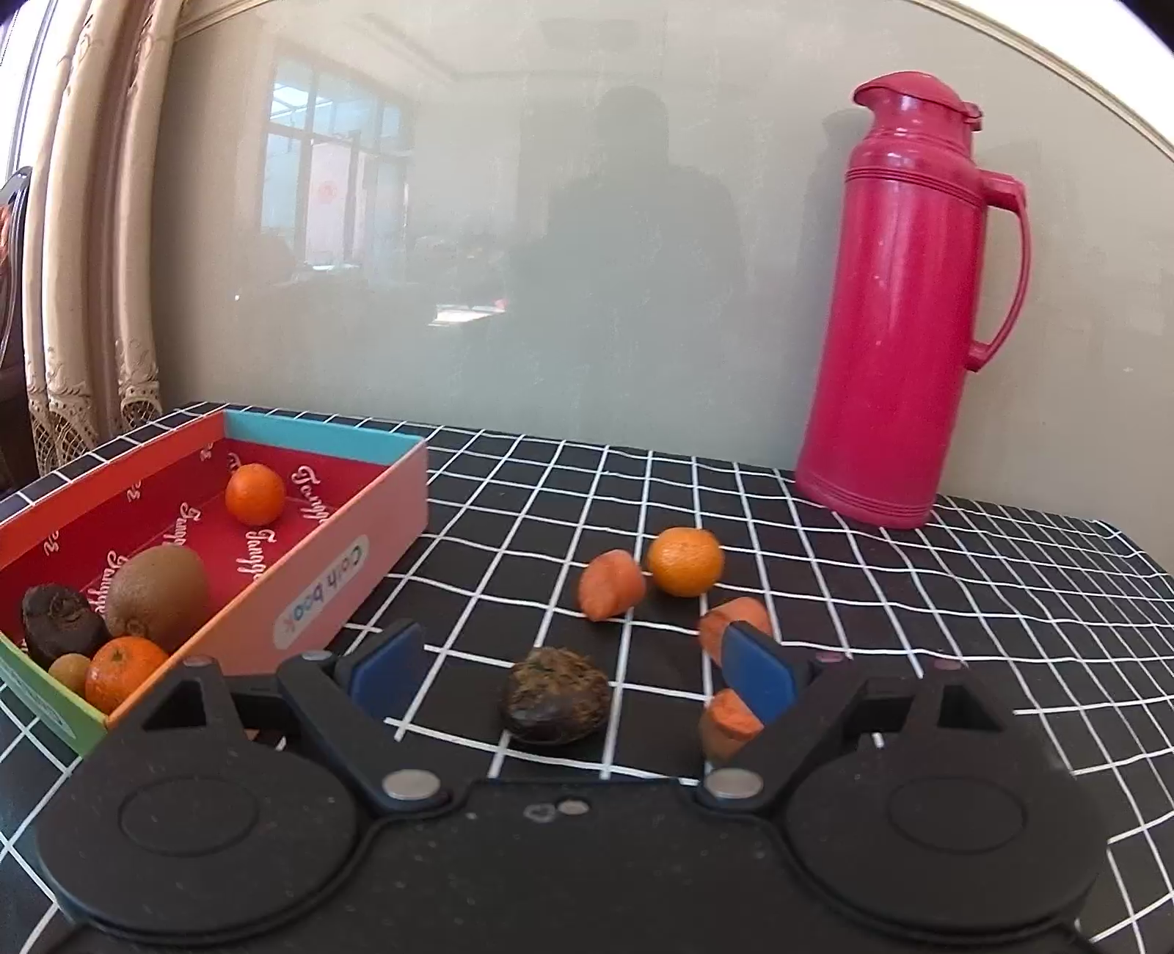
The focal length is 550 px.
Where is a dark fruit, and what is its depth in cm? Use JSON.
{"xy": [556, 700], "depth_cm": 18.1}
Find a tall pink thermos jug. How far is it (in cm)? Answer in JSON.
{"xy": [902, 349], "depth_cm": 35.3}
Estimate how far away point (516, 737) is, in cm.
18.7
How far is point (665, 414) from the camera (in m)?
0.52
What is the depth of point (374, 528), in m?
0.26
